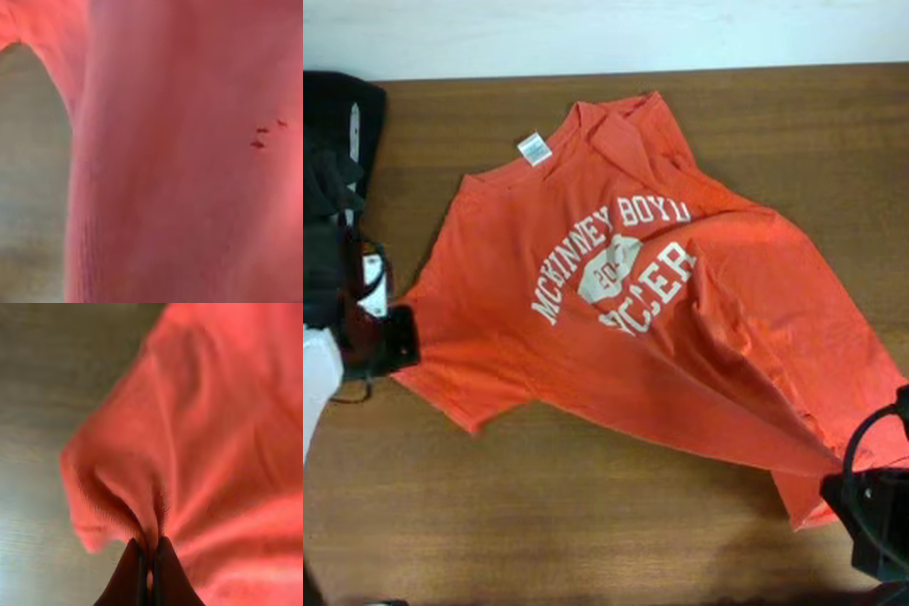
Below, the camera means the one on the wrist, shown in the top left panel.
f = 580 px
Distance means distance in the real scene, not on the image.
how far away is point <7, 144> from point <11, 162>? 16 millimetres
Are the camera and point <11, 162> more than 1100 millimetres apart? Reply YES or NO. NO
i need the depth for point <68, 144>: 455 millimetres
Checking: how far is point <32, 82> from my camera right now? 477 millimetres
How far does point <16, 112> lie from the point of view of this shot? 481 millimetres
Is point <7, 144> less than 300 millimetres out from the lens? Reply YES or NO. NO
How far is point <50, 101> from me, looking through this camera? 466 millimetres
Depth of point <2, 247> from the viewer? 475 millimetres
